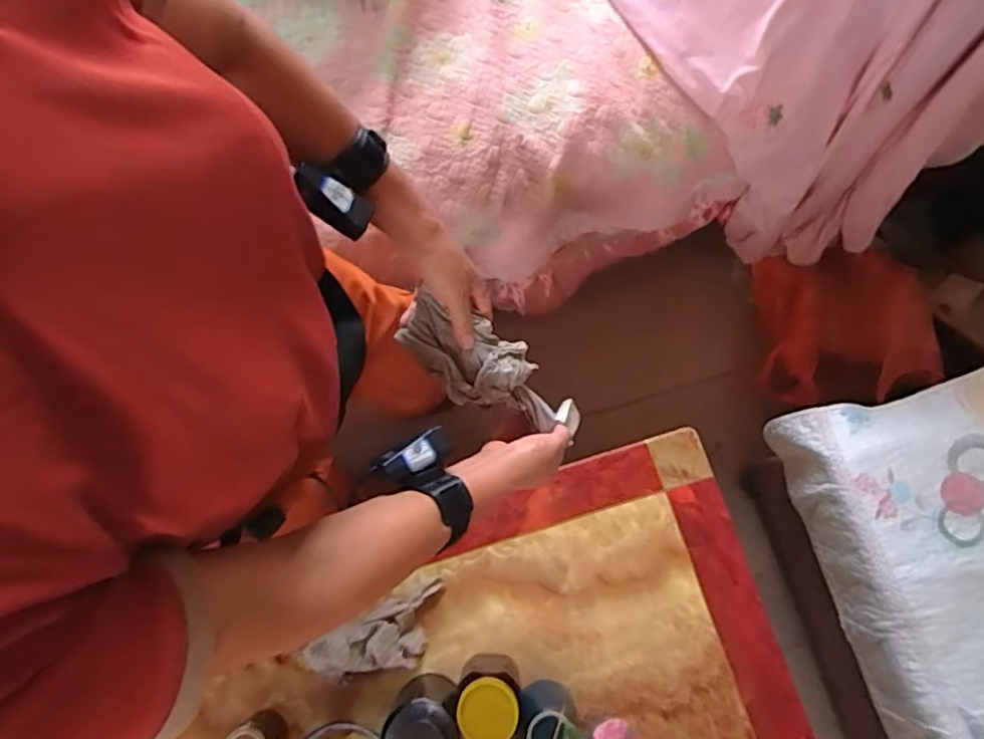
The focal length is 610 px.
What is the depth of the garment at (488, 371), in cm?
65.2
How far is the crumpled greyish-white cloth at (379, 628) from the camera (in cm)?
87.7
